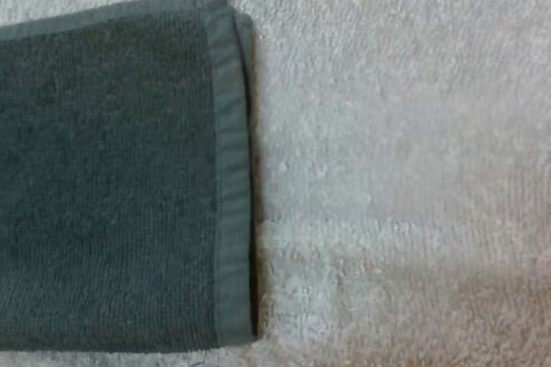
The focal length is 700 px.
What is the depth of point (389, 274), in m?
0.283
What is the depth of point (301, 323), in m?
0.291
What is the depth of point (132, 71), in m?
0.319
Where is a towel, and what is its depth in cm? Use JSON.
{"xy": [53, 166], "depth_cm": 32.4}
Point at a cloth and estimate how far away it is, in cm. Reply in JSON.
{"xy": [427, 90], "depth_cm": 28.6}
